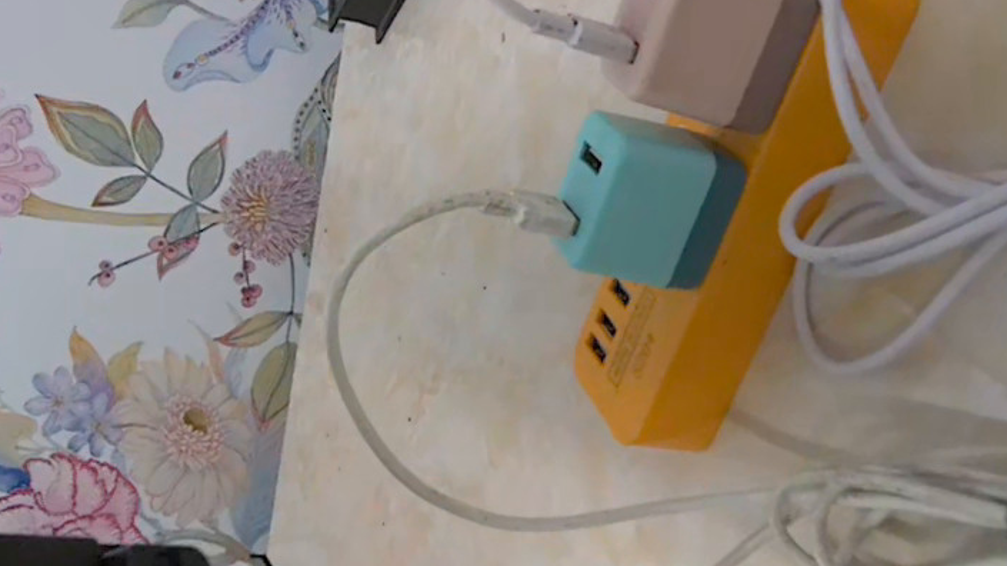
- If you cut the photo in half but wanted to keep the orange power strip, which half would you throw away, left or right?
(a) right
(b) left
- b
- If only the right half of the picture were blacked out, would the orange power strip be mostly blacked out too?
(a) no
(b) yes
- b
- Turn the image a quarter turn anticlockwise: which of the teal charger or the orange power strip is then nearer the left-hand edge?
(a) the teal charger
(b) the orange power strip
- a
